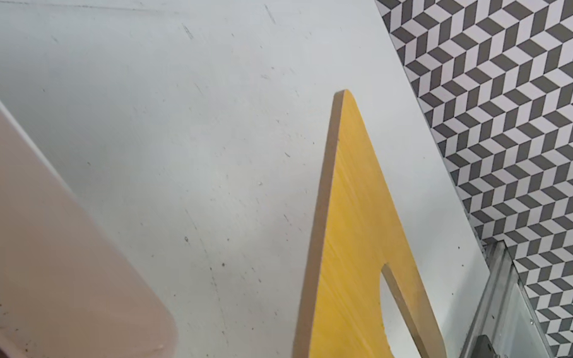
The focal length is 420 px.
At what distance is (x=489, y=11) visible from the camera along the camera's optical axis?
21.84 inches

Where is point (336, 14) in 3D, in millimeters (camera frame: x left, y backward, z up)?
(-63, -490, 173)

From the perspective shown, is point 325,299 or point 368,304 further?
point 368,304

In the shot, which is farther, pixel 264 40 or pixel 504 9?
pixel 504 9

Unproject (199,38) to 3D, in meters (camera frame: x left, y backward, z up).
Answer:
(0.058, -0.336, 0.095)

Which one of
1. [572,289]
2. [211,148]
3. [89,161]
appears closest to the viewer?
[89,161]

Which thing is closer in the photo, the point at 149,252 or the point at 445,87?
the point at 149,252

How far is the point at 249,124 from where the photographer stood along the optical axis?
1.128 feet

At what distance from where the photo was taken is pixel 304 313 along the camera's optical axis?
0.100 metres

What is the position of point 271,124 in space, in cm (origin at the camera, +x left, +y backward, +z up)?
(0.8, -36.2, 4.0)

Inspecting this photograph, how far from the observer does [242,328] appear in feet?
0.926

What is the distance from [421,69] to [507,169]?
0.641 ft

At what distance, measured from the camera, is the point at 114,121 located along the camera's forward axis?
27.2 cm

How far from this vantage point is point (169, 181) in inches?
11.11

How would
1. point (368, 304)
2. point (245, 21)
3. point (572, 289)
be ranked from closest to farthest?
point (368, 304)
point (245, 21)
point (572, 289)

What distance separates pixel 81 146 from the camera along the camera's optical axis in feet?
0.833

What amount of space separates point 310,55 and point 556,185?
42.0cm

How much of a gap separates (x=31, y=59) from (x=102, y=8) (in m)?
0.057

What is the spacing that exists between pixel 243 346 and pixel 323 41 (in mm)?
301

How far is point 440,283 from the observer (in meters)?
0.479

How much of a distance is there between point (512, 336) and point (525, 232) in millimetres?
160

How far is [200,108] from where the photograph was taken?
0.317 metres

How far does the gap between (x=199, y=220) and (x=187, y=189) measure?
0.020 meters
